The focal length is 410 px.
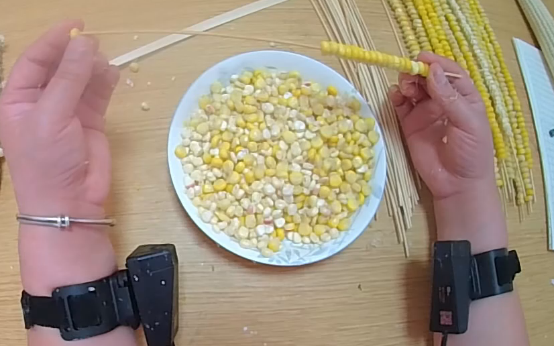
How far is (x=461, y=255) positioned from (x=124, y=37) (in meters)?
0.36

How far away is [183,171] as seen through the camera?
0.32 meters

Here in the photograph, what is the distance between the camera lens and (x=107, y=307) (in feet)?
0.78

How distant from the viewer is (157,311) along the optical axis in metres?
0.26

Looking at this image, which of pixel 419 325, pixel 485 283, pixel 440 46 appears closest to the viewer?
pixel 485 283

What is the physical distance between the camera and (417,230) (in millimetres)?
371

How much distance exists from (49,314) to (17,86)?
0.15 metres

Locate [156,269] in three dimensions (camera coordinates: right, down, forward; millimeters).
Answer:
(-77, 63, 254)

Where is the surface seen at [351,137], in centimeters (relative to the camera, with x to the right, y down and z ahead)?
(6.4, -3.0, 34.4)

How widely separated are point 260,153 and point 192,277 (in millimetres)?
116

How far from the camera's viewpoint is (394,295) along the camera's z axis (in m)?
0.36

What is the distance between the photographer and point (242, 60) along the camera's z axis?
0.36 meters

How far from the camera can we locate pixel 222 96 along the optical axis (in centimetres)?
35.0

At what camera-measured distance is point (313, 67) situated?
14.37 inches

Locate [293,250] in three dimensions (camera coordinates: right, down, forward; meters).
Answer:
(0.014, 0.059, 0.324)

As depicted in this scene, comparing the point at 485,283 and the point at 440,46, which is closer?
the point at 485,283

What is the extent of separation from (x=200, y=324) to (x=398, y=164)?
0.23 metres

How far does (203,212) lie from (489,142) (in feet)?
0.81

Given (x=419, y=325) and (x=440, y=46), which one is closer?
(x=419, y=325)

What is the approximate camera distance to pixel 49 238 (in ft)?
0.72

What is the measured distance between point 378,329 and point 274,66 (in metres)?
0.24

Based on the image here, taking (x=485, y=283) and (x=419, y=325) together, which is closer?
(x=485, y=283)

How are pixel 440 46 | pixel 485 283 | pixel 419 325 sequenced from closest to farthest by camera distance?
pixel 485 283 < pixel 419 325 < pixel 440 46
